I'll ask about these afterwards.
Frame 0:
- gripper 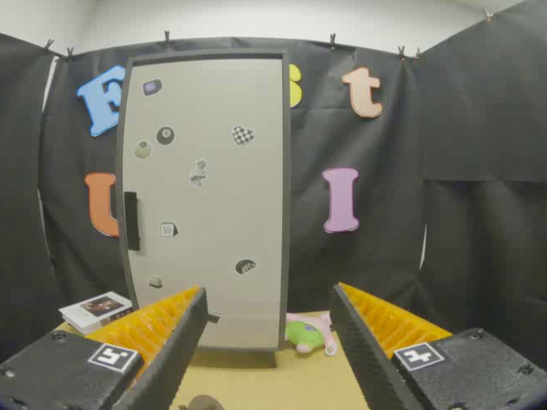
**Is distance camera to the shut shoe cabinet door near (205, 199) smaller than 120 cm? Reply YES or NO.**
YES

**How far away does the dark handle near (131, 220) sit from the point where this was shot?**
55.4 cm

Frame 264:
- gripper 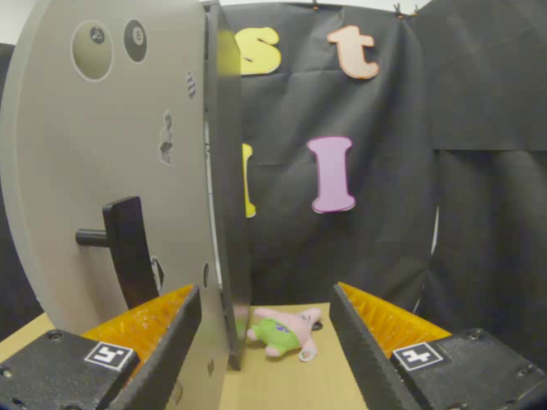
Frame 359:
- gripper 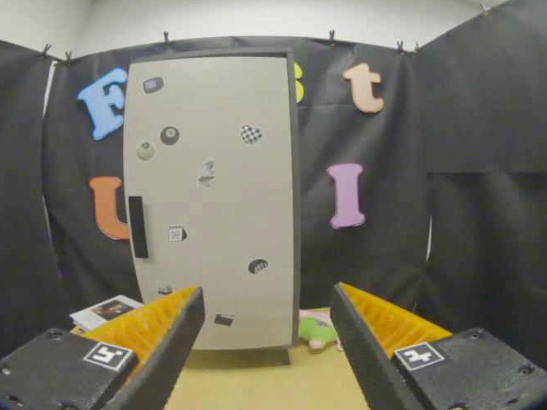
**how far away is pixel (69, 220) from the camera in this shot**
101.4 cm

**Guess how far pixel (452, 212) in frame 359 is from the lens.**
106.9 cm

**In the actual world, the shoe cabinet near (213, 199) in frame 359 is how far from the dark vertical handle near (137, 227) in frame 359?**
19.3 cm

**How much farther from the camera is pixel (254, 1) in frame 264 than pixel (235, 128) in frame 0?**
36.8 cm

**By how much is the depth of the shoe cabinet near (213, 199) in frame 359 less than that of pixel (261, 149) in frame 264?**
44.4 cm

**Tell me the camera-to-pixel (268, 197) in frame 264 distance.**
104.4 cm

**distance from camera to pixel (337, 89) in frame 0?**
110.0 cm

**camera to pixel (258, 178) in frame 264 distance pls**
103.1 cm

